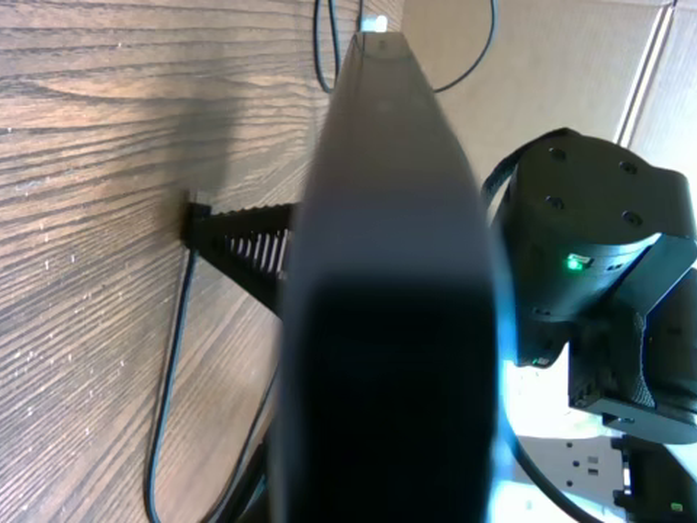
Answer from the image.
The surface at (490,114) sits 89.9 cm from the camera.
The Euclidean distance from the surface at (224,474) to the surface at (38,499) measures 23.2 cm.
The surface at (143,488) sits 27.6 cm from the camera.
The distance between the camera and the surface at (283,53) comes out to 35.7 cm.
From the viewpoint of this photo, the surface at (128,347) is 23.5 cm away.
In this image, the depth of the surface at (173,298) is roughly 26.9 cm.
